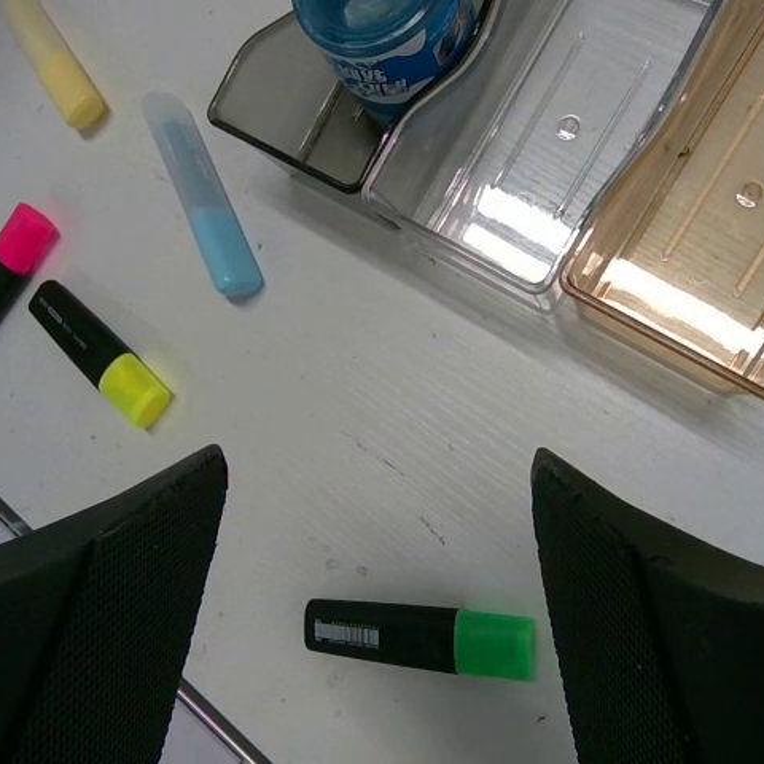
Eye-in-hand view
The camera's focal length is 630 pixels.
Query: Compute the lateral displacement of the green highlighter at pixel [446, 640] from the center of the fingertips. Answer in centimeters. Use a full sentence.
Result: In the left-right direction, the green highlighter at pixel [446, 640] is displaced from the claw by 2.5 cm right.
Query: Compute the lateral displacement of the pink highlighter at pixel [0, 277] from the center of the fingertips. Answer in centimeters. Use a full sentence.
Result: In the left-right direction, the pink highlighter at pixel [0, 277] is displaced from the claw by 22.5 cm left.
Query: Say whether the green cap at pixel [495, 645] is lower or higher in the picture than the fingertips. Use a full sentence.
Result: The green cap at pixel [495, 645] is lower in the picture.
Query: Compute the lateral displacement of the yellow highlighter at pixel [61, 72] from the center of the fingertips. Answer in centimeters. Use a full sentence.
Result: In the left-right direction, the yellow highlighter at pixel [61, 72] is displaced from the claw by 18.6 cm left.
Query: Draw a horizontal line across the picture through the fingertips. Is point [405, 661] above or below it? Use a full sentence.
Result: In the picture, point [405, 661] is below the fingertips.
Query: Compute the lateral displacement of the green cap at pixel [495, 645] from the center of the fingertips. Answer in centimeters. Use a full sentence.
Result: In the left-right direction, the green cap at pixel [495, 645] is displaced from the claw by 4.5 cm right.
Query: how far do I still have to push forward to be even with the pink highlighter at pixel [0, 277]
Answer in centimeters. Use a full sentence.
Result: The gripper's remaining advance to be level with the pink highlighter at pixel [0, 277] is 19.0 cm.
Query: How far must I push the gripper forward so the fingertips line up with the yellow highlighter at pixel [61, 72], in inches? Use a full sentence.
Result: To be level with the yellow highlighter at pixel [61, 72], the gripper must still advance 10.7 in.
